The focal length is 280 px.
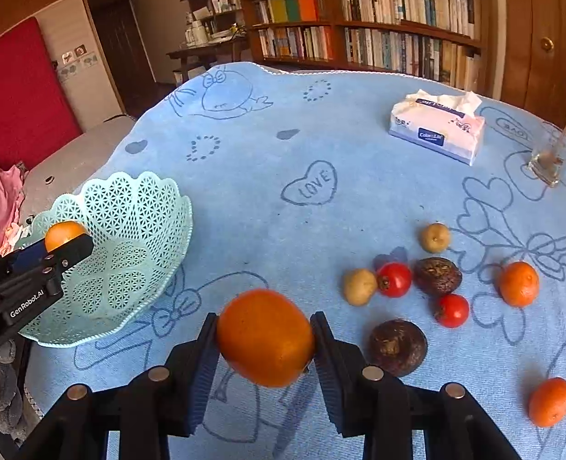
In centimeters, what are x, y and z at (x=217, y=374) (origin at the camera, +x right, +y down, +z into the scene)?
(-4.6, 10.4, 18.1)

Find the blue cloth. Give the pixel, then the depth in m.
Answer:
(314, 165), 0.337 m

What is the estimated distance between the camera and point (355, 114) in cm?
42.0

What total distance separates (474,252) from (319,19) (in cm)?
168.1

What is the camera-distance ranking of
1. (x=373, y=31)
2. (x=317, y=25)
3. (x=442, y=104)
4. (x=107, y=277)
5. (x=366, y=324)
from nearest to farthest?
(x=366, y=324)
(x=107, y=277)
(x=442, y=104)
(x=373, y=31)
(x=317, y=25)

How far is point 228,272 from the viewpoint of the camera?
247 millimetres

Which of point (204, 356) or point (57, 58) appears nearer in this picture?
point (204, 356)

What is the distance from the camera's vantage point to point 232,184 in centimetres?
33.6

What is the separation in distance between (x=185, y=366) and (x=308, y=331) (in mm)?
47

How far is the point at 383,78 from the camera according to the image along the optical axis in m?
0.471

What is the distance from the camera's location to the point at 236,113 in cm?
47.1

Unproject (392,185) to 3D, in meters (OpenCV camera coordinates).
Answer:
(0.123, -0.051, 0.298)

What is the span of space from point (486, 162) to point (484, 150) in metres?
0.033

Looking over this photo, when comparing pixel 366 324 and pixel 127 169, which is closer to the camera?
pixel 366 324

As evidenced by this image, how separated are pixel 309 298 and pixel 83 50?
3900mm

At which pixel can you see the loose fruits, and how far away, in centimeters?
(437, 275), 18.9 centimeters

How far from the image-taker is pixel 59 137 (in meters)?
2.297

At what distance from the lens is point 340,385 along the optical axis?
0.227ft

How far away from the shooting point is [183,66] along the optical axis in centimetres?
257.4
